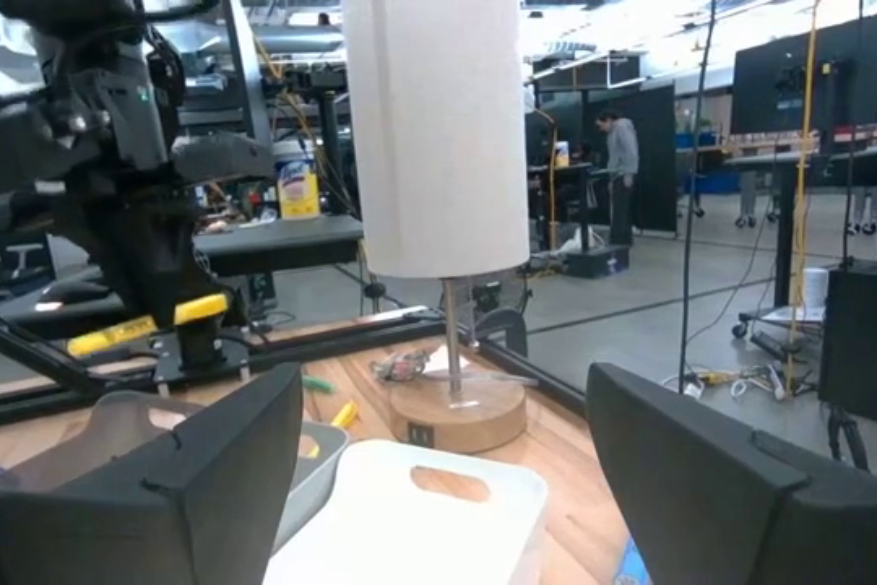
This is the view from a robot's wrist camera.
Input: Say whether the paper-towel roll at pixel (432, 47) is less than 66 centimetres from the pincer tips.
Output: yes
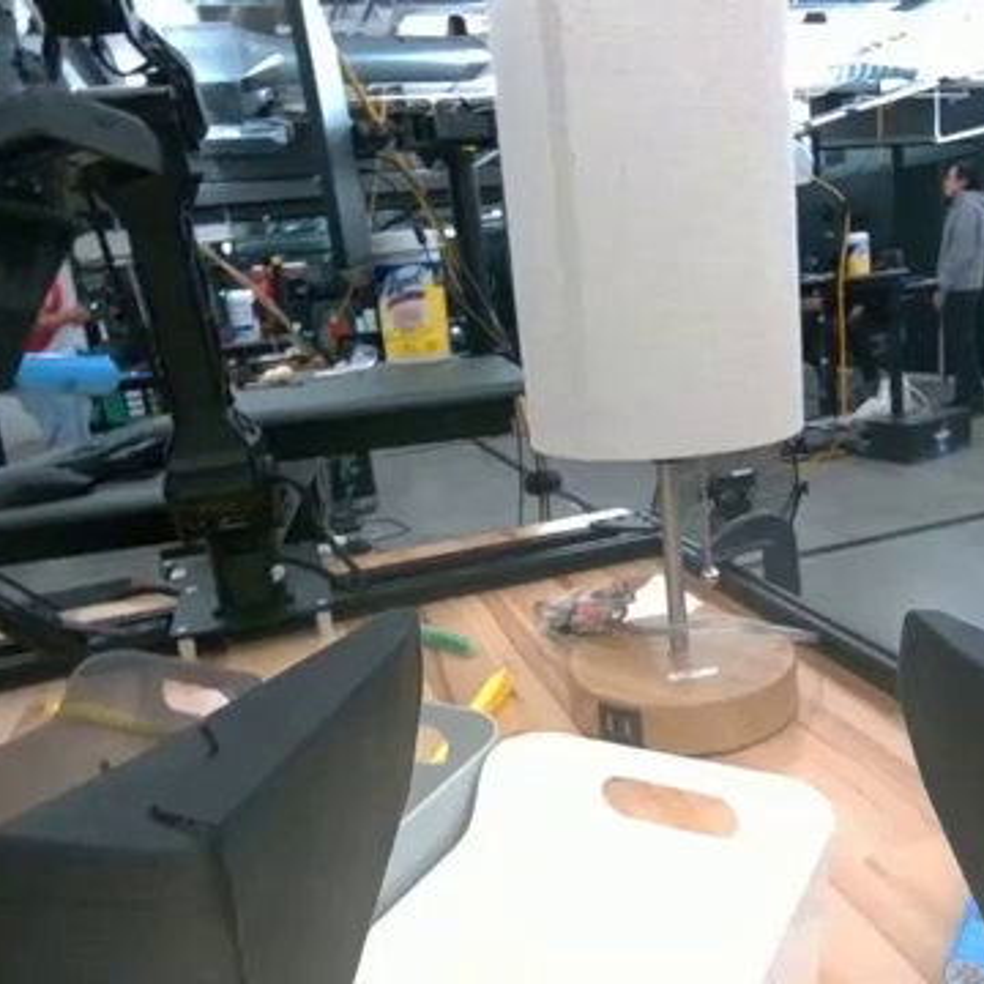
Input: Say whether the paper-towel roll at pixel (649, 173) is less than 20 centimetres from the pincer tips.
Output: no
